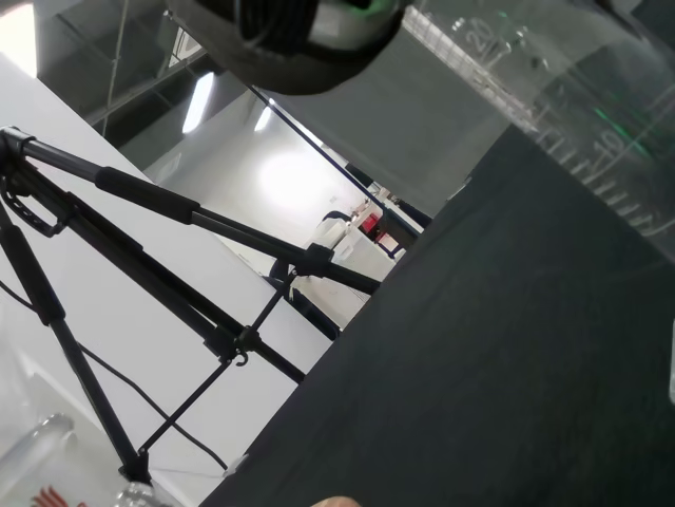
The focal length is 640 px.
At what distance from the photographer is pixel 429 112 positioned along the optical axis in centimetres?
185.5

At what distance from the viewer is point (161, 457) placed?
2.159m

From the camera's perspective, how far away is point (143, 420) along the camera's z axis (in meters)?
2.118

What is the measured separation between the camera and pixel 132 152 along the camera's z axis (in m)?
8.923

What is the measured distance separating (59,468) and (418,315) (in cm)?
30.7

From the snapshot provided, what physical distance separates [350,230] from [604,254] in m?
2.630

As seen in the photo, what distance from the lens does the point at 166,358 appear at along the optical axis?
88.90 inches

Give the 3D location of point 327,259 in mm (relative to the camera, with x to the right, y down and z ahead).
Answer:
(-16, 5, 764)

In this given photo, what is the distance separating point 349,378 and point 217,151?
8517 mm

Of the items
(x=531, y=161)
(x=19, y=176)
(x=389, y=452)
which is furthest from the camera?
(x=19, y=176)

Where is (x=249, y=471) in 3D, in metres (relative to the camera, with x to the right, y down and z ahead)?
(-0.071, 0.168, 0.502)

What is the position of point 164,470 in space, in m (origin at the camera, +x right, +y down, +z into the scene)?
(-0.585, 0.715, 2.151)

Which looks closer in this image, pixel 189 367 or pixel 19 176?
pixel 19 176

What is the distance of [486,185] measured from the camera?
0.623 metres

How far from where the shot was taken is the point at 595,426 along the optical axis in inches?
6.02

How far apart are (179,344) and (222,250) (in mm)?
504

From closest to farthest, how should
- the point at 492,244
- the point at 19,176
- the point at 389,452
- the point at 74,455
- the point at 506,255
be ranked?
the point at 74,455, the point at 389,452, the point at 506,255, the point at 492,244, the point at 19,176

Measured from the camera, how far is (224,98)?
8.393 metres

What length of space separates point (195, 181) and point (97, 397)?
8356mm

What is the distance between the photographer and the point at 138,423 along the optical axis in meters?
2.111

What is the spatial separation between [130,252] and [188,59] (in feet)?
25.634

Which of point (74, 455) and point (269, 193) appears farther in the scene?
point (269, 193)
